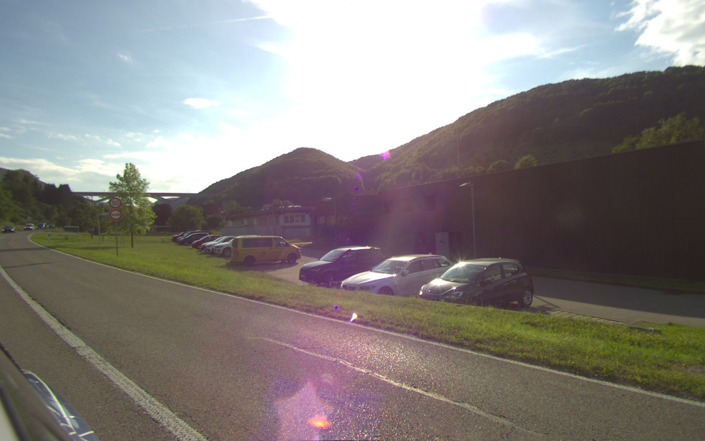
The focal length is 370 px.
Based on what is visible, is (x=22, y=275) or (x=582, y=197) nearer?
(x=22, y=275)

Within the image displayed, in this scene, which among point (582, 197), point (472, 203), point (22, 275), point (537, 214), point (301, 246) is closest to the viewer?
point (22, 275)

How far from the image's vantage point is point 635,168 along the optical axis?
16659mm

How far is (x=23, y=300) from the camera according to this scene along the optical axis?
24.9ft

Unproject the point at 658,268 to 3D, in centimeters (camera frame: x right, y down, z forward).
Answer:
(1373, 212, 1614)

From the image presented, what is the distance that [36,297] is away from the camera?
26.1 feet

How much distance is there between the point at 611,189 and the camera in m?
17.5

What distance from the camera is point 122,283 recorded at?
32.4ft

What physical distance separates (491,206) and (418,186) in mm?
6955

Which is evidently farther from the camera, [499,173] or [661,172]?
[499,173]

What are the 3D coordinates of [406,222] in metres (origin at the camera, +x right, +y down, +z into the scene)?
(4.88, 0.22, 30.00)

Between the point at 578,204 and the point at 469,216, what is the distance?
7.02 m

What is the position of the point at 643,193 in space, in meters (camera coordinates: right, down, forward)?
(13.33, -1.13, 16.50)

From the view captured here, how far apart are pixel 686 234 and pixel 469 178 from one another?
11.5 metres

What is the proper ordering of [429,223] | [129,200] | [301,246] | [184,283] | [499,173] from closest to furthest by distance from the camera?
[184,283], [499,173], [429,223], [129,200], [301,246]

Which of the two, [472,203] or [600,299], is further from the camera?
[472,203]

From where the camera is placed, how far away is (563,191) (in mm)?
19420

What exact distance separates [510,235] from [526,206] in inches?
75.0

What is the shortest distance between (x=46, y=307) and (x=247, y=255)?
17.3 meters

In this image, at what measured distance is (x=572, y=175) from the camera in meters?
19.0

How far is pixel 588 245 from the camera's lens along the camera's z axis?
1854 cm

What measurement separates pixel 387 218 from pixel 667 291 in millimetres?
20846

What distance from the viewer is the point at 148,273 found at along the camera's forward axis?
1224 cm
